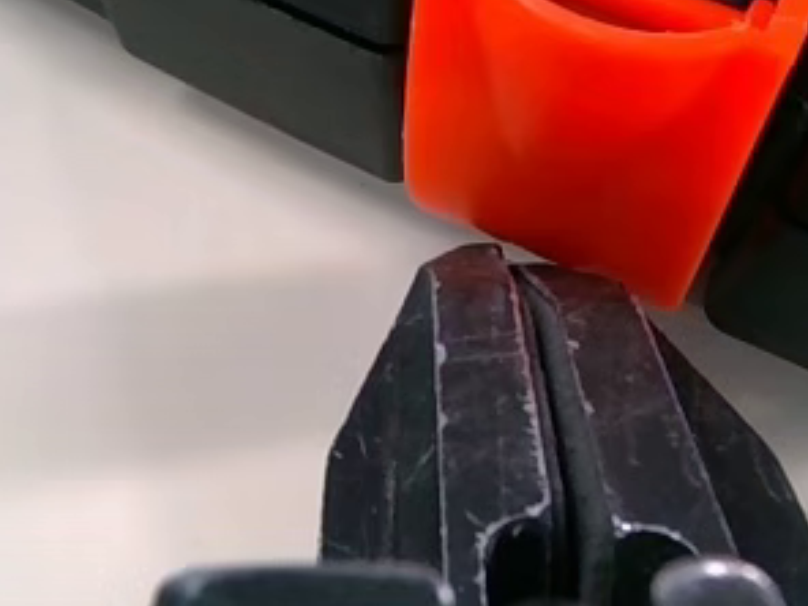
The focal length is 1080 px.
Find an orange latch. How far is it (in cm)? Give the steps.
Location: (590, 99)
Endpoints: (414, 19), (754, 138)
Apparent span = √((754 − 414)² + (138 − 19)²) = 360 px
True span ≈ 2.7 cm
Depth = focal length × true span / apparent span = 1080 × 2.7 / 360 = 8.1 cm
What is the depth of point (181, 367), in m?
0.126
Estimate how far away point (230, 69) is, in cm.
12.7
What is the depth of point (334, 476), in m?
0.071
